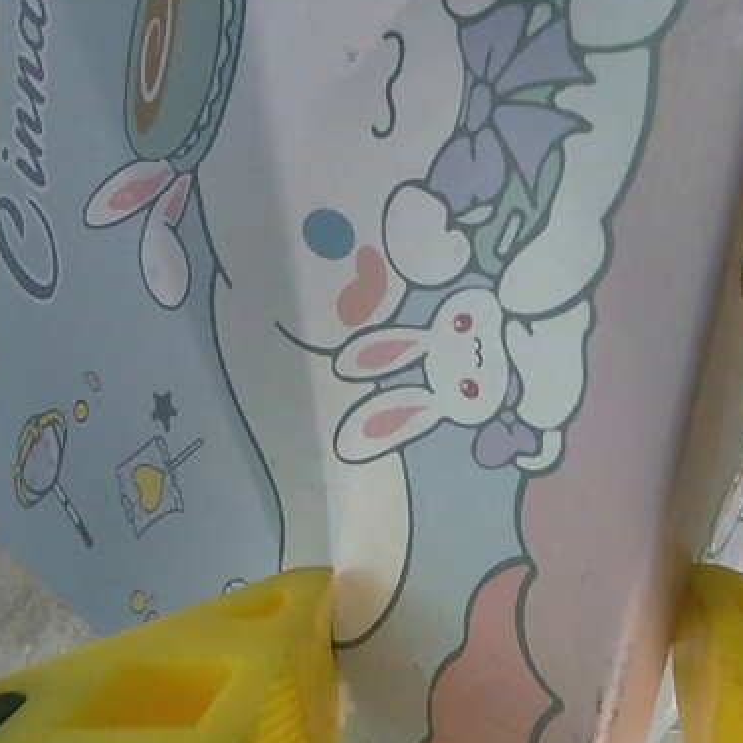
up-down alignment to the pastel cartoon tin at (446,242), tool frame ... up: 1.7 inches
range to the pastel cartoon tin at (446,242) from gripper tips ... 1.8 inches
